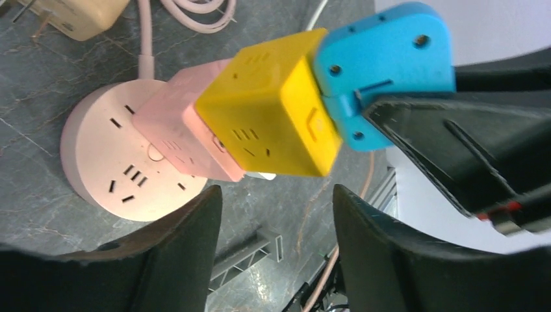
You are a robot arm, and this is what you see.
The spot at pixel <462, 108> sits 117 millimetres from the camera.
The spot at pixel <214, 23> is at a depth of 250 millimetres.
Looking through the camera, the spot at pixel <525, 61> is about 134 millimetres away.
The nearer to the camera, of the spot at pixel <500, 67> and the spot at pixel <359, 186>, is the spot at pixel <500, 67>.
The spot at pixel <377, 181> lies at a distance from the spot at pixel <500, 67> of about 495 millimetres.
